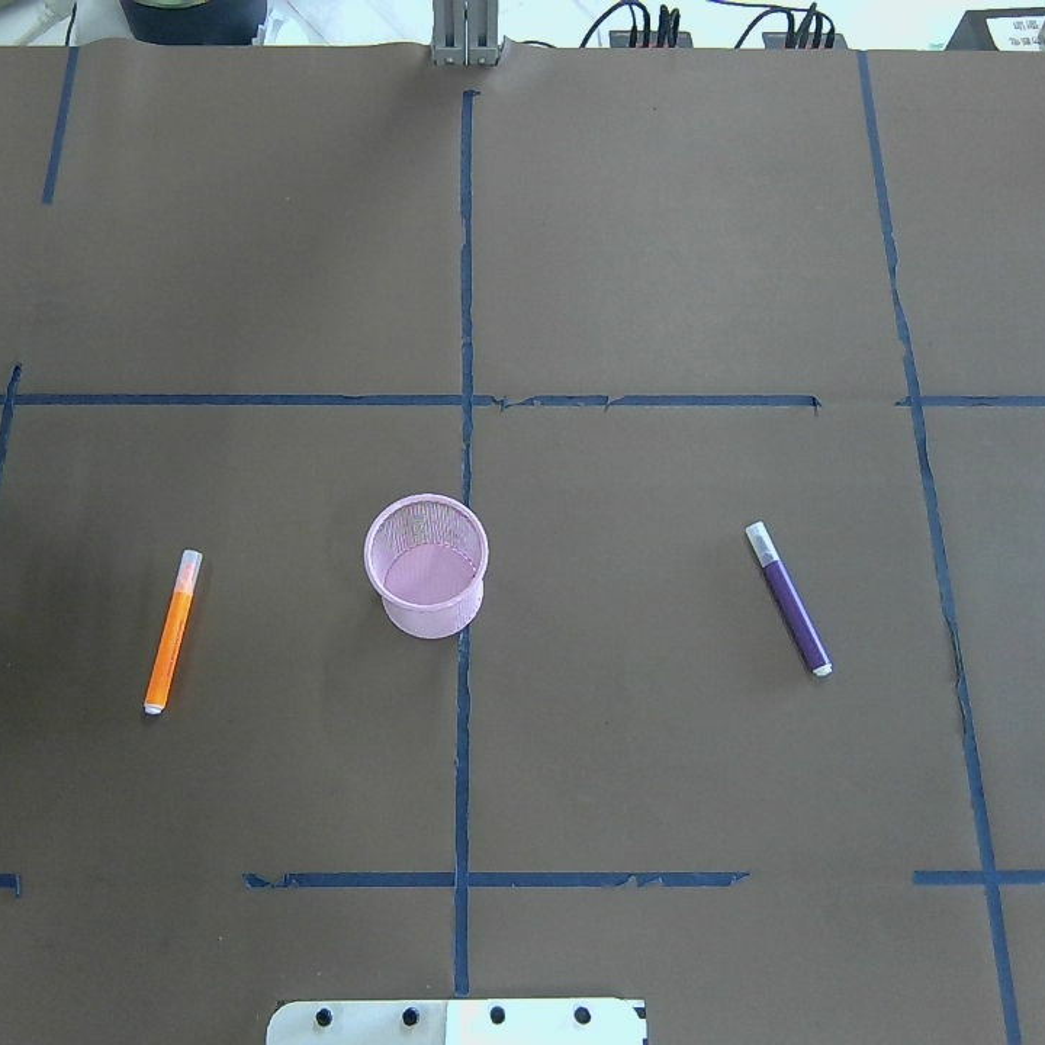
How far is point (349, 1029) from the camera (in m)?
0.707
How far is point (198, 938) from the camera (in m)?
0.737
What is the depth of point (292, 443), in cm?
88.6
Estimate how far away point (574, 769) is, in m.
0.789
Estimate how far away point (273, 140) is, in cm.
99.0
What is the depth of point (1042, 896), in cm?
75.8
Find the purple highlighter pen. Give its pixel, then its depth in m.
(787, 598), 0.828 m
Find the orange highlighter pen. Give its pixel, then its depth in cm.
(166, 659), 80.3 cm
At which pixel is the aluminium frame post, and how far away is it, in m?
(465, 32), 0.996 m
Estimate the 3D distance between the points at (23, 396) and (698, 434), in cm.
59.5
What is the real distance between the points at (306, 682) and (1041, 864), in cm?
57.7
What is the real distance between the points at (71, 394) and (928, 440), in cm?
75.4
